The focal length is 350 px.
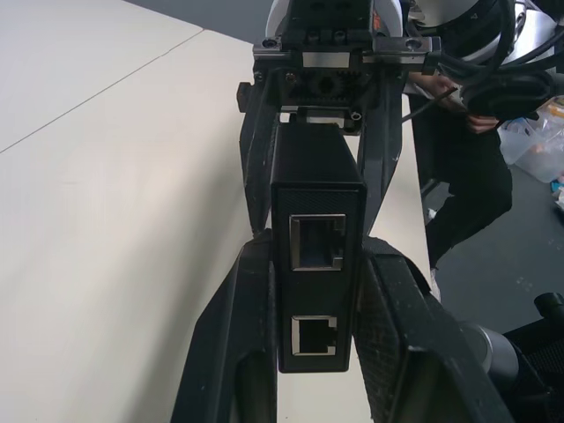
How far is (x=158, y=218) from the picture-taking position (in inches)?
10.59

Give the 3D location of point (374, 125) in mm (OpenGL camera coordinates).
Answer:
(34, 32, -128)

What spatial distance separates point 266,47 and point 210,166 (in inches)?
7.89

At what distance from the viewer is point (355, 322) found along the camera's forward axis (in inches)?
3.34

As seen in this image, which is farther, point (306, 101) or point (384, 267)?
point (306, 101)

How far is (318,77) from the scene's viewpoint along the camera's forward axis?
0.469ft

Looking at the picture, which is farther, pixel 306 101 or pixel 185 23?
pixel 185 23

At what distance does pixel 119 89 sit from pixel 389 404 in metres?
0.421

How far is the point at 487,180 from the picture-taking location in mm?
966

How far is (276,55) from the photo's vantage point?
0.141 metres

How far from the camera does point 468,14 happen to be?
237mm

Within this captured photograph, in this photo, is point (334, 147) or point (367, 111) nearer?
point (334, 147)

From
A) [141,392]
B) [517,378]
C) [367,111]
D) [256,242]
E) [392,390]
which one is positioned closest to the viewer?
[392,390]

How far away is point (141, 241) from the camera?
250 millimetres

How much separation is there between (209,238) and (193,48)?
39.3 centimetres

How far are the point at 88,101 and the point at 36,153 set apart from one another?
0.318 feet

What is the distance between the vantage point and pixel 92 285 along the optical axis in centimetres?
21.6

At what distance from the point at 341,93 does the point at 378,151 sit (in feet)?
0.118

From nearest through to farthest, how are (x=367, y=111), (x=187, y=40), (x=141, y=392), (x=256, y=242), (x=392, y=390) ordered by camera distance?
(x=392, y=390) → (x=256, y=242) → (x=367, y=111) → (x=141, y=392) → (x=187, y=40)

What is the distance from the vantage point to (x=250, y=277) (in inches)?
2.90

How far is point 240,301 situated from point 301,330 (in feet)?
0.091

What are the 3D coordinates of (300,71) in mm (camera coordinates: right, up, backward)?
(7, 58, -143)

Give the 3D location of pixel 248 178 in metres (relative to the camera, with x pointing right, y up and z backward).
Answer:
(-0.013, 0.013, -0.131)
